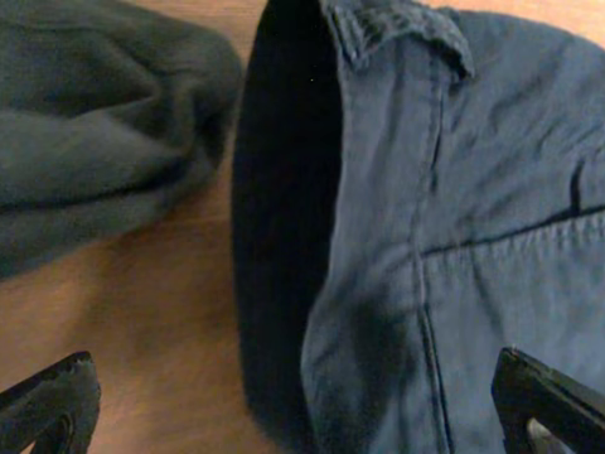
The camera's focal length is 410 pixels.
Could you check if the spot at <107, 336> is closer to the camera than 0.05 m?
No
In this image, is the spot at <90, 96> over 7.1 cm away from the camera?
Yes
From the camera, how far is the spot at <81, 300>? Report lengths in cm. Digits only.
13.0
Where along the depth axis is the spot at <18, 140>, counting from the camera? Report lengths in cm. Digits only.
8.9
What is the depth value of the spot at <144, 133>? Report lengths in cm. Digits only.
12.2
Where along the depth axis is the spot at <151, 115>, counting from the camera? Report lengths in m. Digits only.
0.128
